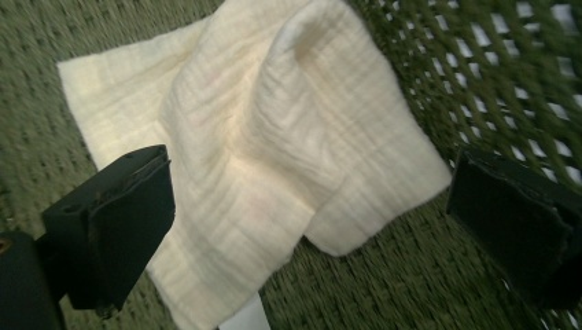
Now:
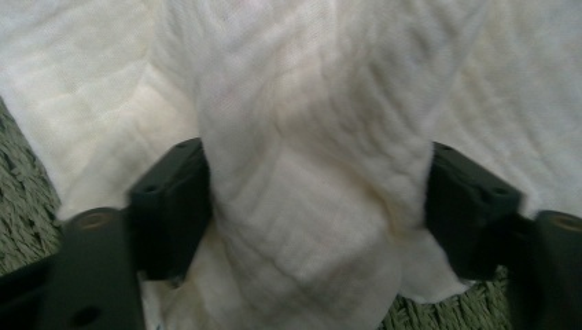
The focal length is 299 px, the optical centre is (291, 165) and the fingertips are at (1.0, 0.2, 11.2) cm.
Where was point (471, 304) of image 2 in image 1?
[377, 253]
